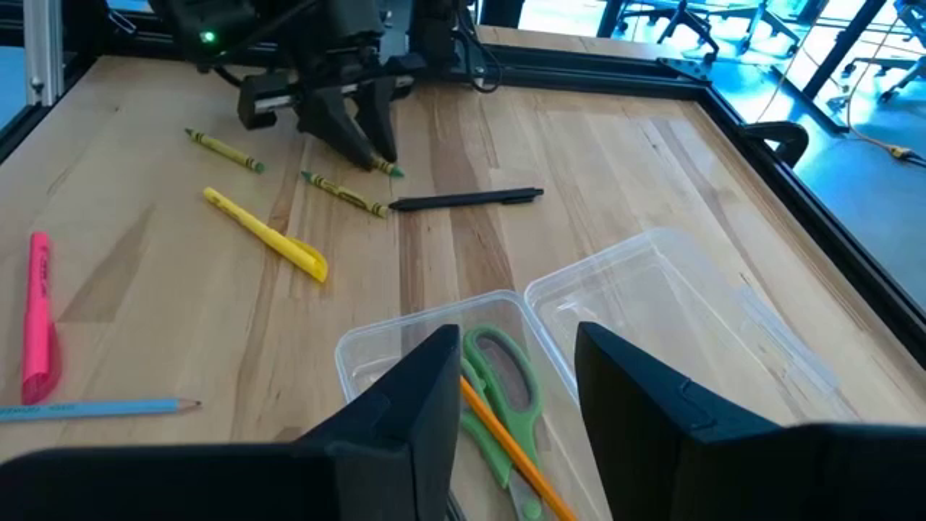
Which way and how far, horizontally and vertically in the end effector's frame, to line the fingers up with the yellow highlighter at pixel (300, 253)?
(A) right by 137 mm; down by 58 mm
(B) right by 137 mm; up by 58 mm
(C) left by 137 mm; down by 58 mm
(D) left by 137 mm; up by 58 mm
(C)
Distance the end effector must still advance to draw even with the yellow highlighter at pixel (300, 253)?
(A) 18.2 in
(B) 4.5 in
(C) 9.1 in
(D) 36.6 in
(C)
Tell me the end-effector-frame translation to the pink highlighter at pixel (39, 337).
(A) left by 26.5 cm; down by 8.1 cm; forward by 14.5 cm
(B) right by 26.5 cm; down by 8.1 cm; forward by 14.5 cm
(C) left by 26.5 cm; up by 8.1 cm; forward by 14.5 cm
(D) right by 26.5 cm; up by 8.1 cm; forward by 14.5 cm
(A)
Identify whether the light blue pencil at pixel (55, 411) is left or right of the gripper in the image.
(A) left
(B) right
(A)
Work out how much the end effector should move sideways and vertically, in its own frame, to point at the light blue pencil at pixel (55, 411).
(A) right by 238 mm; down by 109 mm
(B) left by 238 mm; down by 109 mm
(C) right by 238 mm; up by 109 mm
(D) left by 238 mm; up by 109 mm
(B)
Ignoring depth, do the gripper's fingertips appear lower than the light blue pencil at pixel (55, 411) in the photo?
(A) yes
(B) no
(B)
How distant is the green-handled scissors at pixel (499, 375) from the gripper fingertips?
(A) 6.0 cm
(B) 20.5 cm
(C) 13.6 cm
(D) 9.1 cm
(B)
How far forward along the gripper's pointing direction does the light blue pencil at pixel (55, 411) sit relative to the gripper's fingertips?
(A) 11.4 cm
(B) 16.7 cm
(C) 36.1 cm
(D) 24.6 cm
(A)
